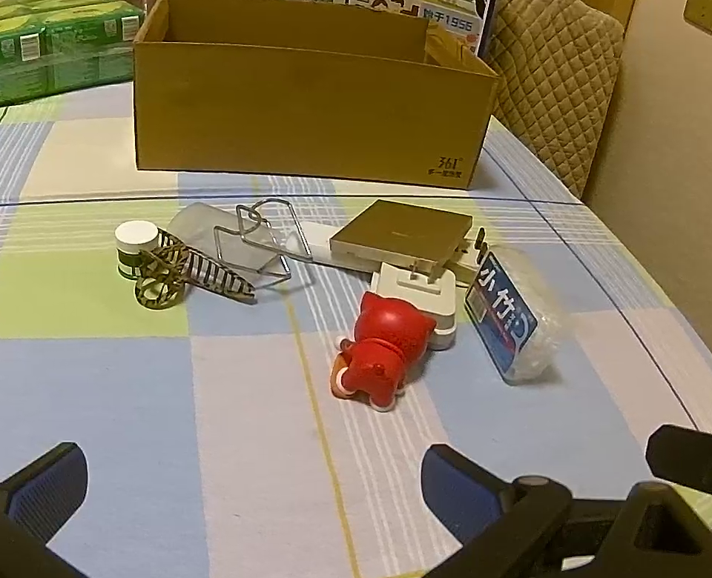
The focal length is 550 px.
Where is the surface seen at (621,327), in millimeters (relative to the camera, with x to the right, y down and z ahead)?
(233, 30, 442)

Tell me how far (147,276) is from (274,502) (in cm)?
18.3

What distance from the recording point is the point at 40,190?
0.431 meters

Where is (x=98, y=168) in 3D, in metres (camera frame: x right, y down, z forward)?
(-0.239, -0.117, 0.473)

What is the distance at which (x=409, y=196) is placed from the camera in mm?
534

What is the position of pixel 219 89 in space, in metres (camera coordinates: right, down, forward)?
(-0.111, -0.171, 0.438)

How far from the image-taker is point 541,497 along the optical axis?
0.089m

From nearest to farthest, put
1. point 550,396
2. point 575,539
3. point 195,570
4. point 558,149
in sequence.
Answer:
1. point 575,539
2. point 195,570
3. point 550,396
4. point 558,149

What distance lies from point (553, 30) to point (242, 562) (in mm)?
984

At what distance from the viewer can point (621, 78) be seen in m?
1.040

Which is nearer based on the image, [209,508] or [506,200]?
[209,508]

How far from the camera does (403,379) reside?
1.077ft

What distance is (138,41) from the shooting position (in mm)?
408

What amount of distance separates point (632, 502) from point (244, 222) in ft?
1.106

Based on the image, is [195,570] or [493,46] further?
[493,46]

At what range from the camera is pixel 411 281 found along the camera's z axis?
37.7 centimetres

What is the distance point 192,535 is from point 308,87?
1.200ft

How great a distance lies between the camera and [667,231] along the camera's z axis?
0.988m

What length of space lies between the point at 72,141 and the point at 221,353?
332mm

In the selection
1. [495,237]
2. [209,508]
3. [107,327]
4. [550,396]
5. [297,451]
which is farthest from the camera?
[495,237]

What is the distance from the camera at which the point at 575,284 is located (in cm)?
47.9

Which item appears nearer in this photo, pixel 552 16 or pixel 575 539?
pixel 575 539

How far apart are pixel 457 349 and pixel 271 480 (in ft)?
0.546
